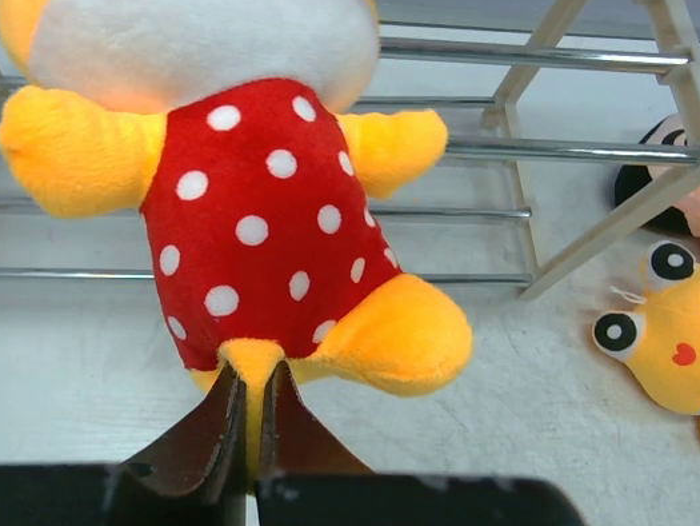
With x increasing rightward, is the step dx from the yellow-orange stuffed toy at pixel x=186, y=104 to the image centre positive?
a. yes b. no
a. yes
If air were blown at the yellow-orange stuffed toy from the outside inward toward the photo's middle, which way would the yellow-orange stuffed toy be pushed, left or right?
a. left b. right
b. right
